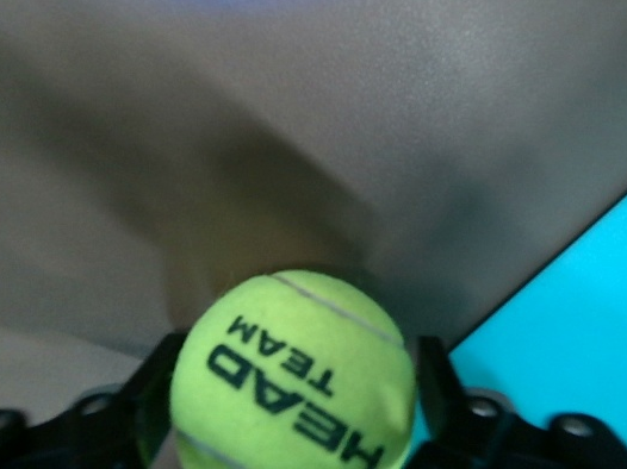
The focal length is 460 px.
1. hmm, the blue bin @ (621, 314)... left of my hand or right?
right
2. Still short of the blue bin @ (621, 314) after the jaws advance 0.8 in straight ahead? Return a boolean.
true
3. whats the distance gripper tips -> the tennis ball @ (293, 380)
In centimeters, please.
5.1 cm
